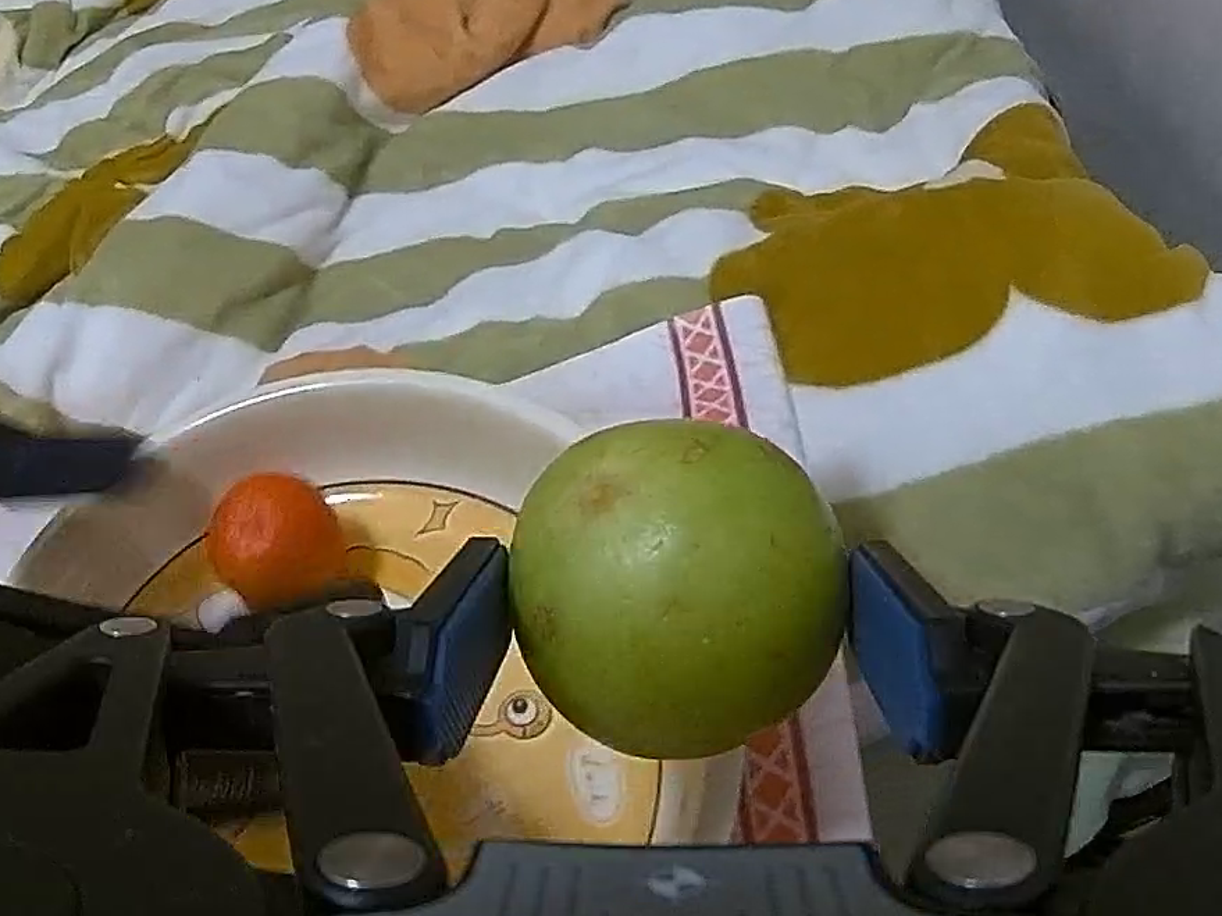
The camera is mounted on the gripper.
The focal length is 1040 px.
The real-world width of the green fruit @ <676, 560> is close to 4 cm.
